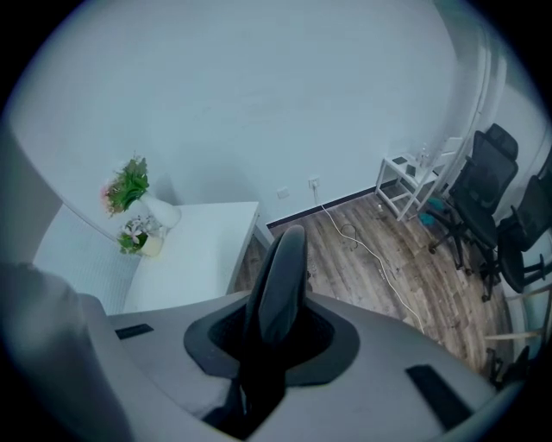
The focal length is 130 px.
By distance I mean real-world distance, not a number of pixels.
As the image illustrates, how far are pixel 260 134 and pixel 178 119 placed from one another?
43.9cm

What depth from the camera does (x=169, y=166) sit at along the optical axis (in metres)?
0.619

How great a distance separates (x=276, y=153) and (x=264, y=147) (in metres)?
0.086

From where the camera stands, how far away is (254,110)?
532 mm

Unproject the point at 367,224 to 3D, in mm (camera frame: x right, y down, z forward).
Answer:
(851, -7, 1075)

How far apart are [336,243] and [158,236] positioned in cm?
122.0

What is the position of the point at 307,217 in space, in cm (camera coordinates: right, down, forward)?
(30.8, -7.6, 128.2)

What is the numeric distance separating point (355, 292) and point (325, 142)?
108.6 cm

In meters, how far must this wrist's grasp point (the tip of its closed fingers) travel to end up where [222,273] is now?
0.283

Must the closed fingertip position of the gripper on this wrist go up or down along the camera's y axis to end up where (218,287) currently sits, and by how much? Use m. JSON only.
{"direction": "down", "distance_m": 0.112}

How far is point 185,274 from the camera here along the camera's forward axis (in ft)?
1.202

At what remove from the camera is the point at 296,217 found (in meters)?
1.275

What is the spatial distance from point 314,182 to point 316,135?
36.5 cm

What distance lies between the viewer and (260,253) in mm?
1215

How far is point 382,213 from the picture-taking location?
3.561 ft

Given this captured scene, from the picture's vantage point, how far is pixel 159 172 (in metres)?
0.618

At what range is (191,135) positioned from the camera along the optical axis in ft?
1.776

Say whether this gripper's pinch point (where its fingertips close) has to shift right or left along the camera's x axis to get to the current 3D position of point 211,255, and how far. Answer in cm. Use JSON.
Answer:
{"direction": "left", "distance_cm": 19.7}

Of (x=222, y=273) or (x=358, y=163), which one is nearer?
(x=222, y=273)

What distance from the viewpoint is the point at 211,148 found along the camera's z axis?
0.627 meters

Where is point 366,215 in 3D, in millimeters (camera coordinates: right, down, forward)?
(880, -100, 1123)

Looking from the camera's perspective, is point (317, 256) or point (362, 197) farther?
point (362, 197)

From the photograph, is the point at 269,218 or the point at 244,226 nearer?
the point at 244,226

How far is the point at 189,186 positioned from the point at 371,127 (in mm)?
1334

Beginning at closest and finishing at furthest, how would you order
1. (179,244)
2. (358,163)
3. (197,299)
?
(197,299) → (179,244) → (358,163)

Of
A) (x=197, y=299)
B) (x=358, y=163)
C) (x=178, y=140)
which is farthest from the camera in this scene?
(x=358, y=163)

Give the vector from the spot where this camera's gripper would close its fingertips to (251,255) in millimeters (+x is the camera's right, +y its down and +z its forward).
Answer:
(-236, 239, 1115)
